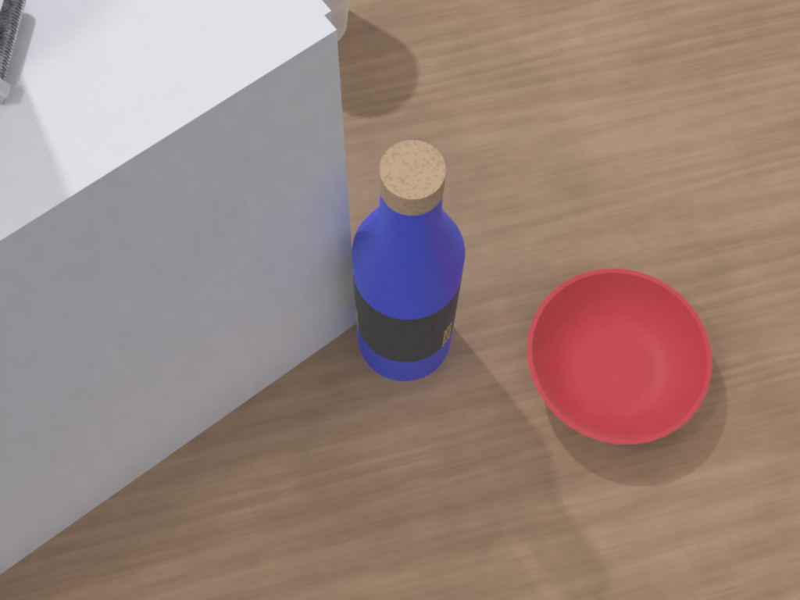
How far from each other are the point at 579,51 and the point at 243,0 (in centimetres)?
42.3

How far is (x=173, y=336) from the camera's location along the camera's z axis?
54.5 centimetres

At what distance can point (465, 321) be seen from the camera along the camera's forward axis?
28.36 inches

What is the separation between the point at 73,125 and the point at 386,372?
332 millimetres

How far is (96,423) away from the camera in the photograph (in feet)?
1.871

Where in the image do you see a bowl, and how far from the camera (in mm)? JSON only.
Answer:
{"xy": [619, 356], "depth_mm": 709}

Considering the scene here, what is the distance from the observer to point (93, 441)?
58.6 centimetres

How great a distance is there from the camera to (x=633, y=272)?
700 mm

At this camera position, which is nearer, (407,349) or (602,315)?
(407,349)

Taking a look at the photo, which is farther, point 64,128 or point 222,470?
point 222,470

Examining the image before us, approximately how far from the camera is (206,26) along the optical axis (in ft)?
1.365

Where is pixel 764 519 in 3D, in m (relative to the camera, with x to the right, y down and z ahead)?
(0.222, 0.134, 0.677)

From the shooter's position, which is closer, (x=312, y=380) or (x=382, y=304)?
(x=382, y=304)

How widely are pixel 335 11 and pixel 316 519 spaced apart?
33.9 cm

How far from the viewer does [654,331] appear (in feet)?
2.332

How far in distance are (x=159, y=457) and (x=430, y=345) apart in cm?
18.0

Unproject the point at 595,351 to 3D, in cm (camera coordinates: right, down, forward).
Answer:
(12.5, 3.3, 71.0)

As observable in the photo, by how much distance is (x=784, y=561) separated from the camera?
668mm
